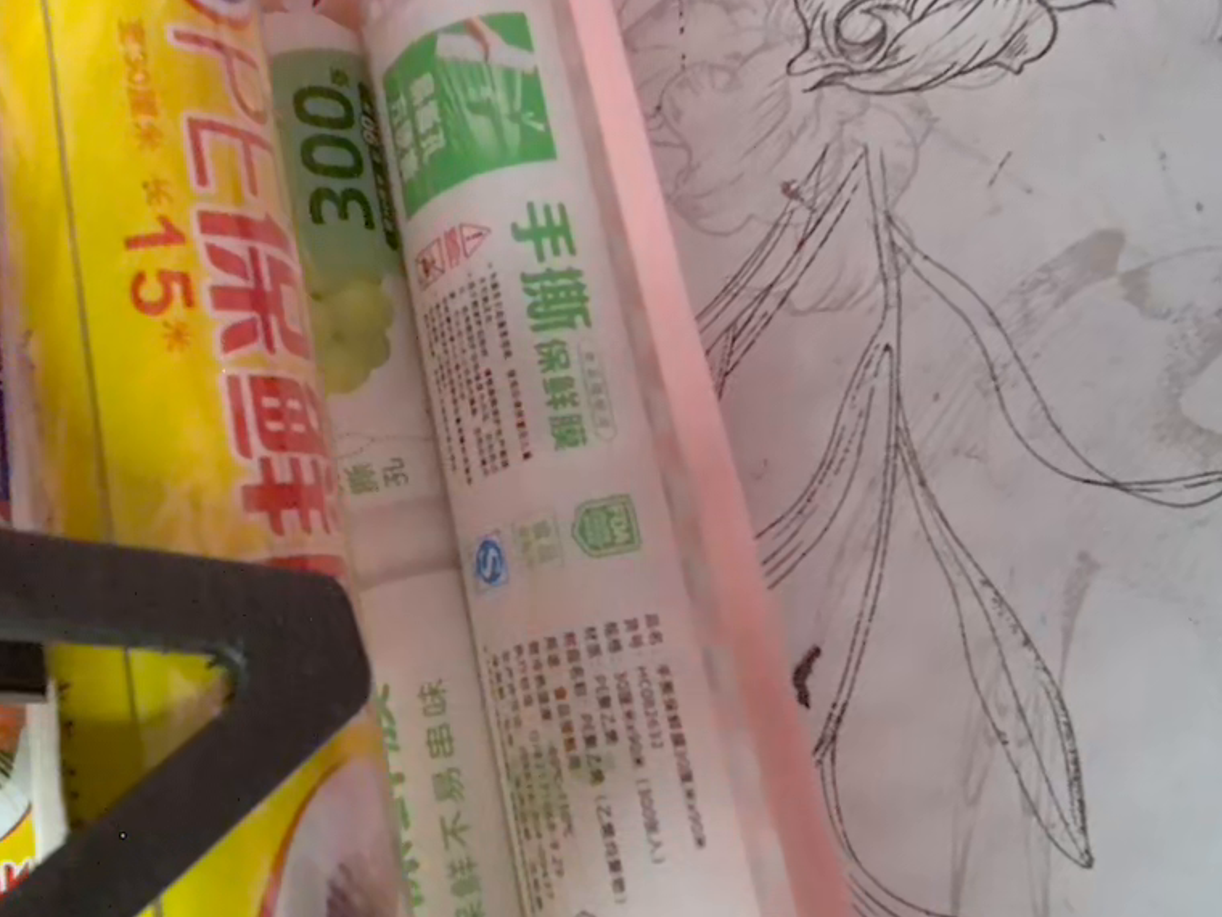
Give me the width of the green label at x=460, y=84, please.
3 cm
